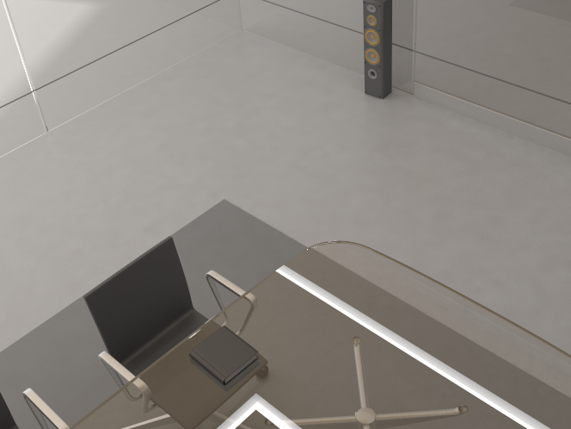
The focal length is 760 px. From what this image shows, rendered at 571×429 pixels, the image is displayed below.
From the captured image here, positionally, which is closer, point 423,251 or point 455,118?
point 423,251

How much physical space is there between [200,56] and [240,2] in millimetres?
558

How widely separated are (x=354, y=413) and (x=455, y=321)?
0.52 meters

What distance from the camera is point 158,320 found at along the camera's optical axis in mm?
3113

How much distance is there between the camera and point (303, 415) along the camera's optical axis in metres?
2.45

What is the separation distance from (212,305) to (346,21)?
2.43 metres

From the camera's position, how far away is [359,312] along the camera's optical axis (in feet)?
9.06

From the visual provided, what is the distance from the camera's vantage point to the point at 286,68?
18.4 feet

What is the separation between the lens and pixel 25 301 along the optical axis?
3.96 m

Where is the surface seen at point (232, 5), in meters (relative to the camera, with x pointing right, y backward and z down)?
(-0.42, -5.97, -1.65)

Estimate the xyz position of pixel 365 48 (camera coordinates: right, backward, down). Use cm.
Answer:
(53, -501, -110)

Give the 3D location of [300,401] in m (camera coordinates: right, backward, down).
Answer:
(0.05, -2.49, 0.60)

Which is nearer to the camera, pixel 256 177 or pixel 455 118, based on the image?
pixel 256 177

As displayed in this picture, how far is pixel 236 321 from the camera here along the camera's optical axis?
2.77 meters

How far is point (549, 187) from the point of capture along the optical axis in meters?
4.33

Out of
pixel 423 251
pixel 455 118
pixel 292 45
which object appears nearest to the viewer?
pixel 423 251

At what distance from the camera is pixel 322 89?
534 centimetres

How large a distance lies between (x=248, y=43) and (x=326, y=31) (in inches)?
30.3

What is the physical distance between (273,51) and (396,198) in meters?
2.01

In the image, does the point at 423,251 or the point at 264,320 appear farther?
the point at 423,251

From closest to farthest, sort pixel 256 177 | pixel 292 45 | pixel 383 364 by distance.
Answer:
pixel 383 364 → pixel 256 177 → pixel 292 45

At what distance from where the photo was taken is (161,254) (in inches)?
119

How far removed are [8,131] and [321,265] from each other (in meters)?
2.90
